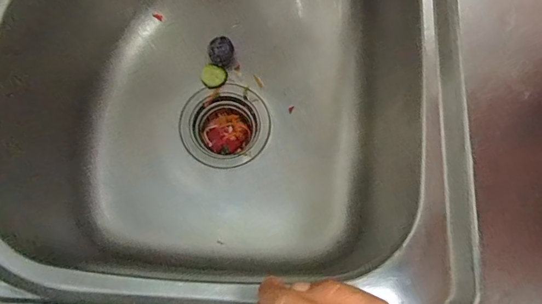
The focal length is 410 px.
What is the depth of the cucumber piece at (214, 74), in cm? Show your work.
Opposite edges: (200, 76), (228, 76)
True size ≈ 3.6 cm
Apparent size = 228 - 200 = 28 px
Distance = focal length * true size / apparent size = 410 * 3.6 / 28 = 52.7 cm
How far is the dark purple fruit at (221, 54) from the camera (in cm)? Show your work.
Opposite edges: (225, 35), (225, 68)
True size ≈ 4.2 cm
Apparent size = 68 - 35 = 33 px
Distance = focal length * true size / apparent size = 410 * 4.2 / 33 = 52.2 cm
